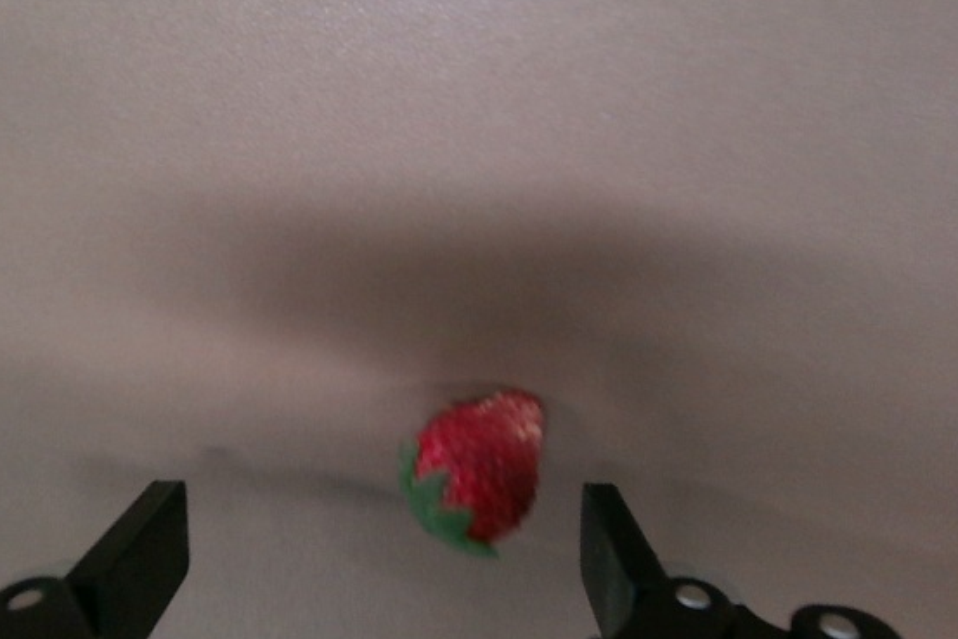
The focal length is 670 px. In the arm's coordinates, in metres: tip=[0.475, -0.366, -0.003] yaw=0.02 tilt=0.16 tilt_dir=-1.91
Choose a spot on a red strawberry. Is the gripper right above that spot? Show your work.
Red strawberry: pixel (470, 466)
Going straight down, the gripper lands at: (386, 494)
Error right in the image ≈ 0.021 m
Error up in the image ≈ 0.019 m
Image right, in the arm's axes = (cos(yaw), sin(yaw)) = (cos(0.02), sin(0.02)) = (1.000, 0.020)
Image up, in the arm's axes = (-sin(yaw), cos(yaw)) = (-0.020, 1.000)
Move = error right * image right + error up * image up = 0.021 * (1.000, 0.020) + 0.019 * (-0.020, 1.000) = (0.021, 0.019) m
New position = tip + move = (0.475, -0.366) + (0.021, 0.019) = (0.496, -0.347) m
Distance to move = sqrt(0.021^2 + 0.019^2) = 0.028 m
Lined up (within 0.02 m)? 0.028 >= 0.02, so no
